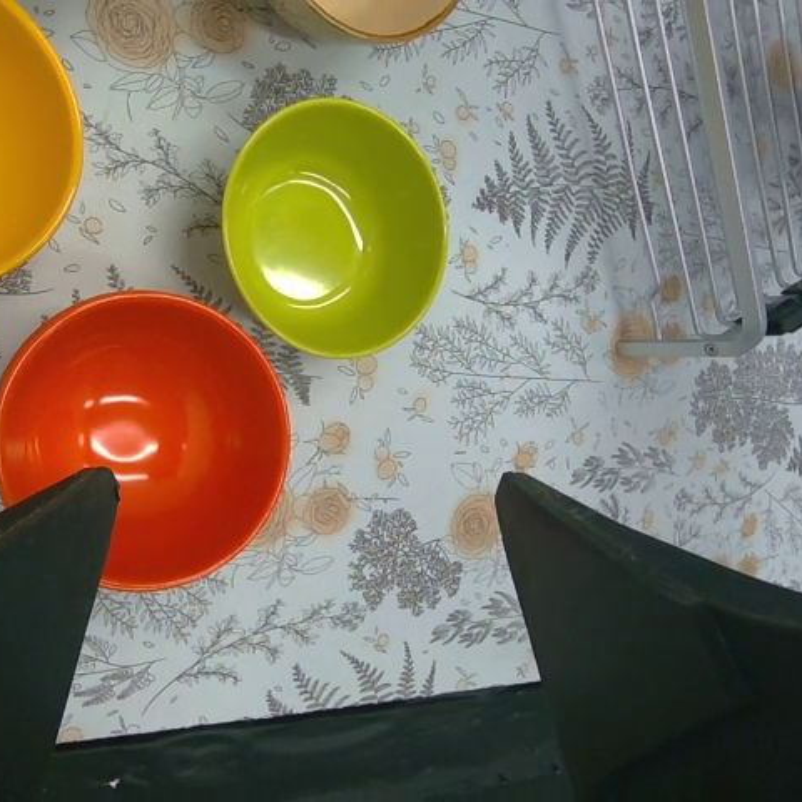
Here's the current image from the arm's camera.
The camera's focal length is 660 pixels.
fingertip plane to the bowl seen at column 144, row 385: 106 mm
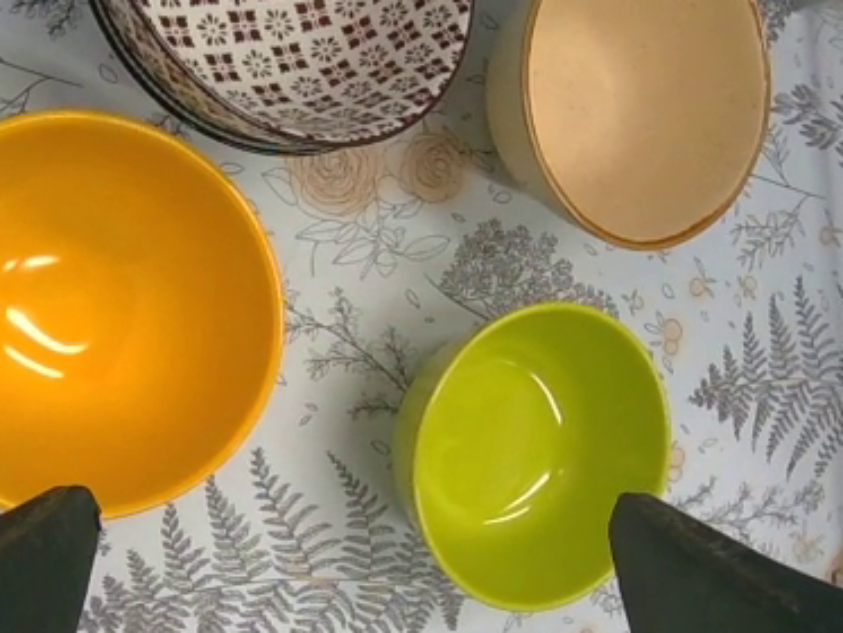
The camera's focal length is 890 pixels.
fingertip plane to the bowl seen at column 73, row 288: 119 mm
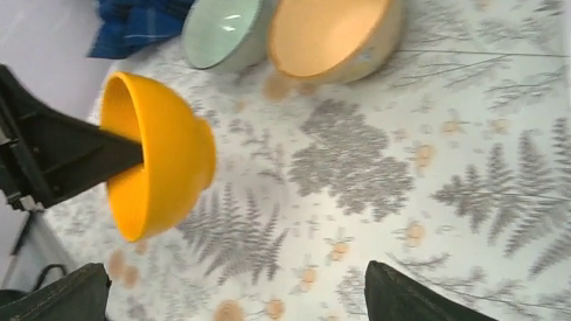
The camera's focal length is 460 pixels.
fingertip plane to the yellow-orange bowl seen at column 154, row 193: 97 mm
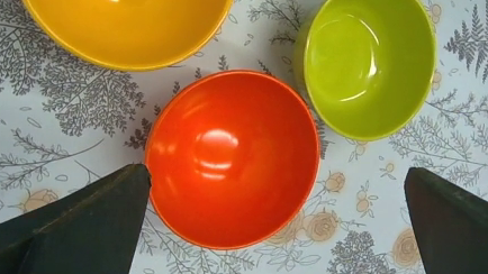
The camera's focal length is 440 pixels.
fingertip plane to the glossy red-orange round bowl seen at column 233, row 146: 100 mm
